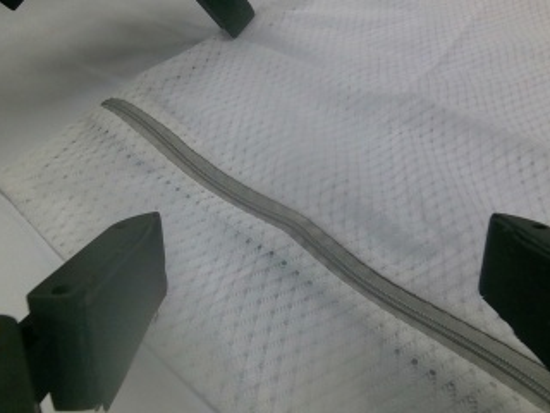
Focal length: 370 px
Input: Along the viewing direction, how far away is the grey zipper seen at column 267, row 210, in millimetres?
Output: 178 millimetres
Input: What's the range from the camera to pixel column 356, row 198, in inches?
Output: 7.2 inches
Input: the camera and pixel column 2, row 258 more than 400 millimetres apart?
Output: no
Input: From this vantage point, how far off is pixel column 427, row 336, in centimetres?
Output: 14.4 centimetres
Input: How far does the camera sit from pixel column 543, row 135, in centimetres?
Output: 20.5 centimetres
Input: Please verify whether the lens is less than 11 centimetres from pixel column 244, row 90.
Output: no
